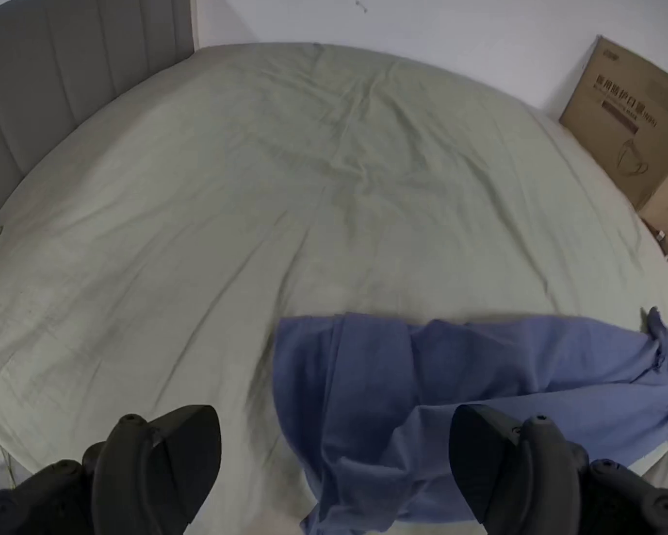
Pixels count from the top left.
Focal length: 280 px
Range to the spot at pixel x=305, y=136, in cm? 31.9 cm
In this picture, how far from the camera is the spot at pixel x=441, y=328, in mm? 180 mm
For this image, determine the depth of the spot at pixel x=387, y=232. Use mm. 236 mm
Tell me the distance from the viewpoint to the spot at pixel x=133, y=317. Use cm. 16.1 cm
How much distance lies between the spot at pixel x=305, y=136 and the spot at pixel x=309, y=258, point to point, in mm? 193 mm
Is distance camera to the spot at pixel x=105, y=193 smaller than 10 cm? no
